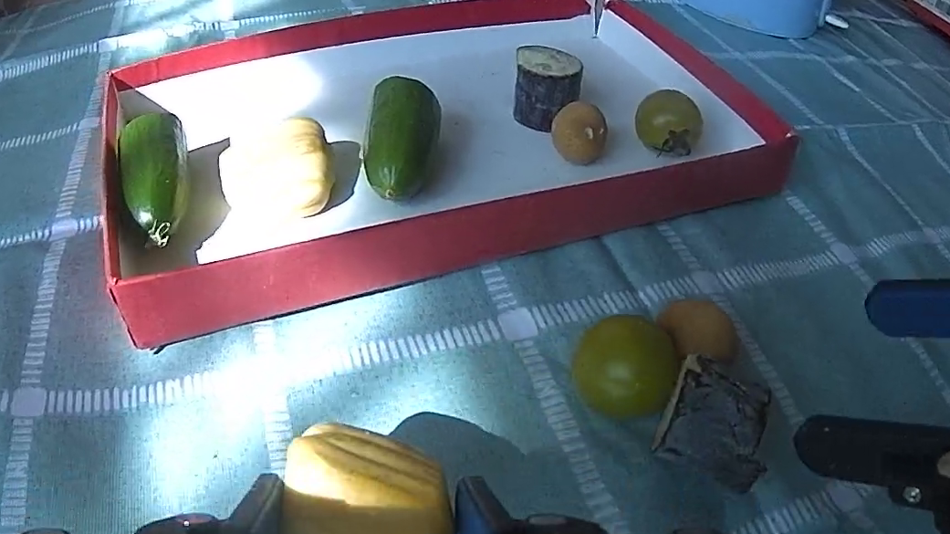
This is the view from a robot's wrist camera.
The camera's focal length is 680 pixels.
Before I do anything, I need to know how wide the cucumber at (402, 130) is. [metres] 0.03 m
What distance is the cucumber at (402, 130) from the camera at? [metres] 0.28 m
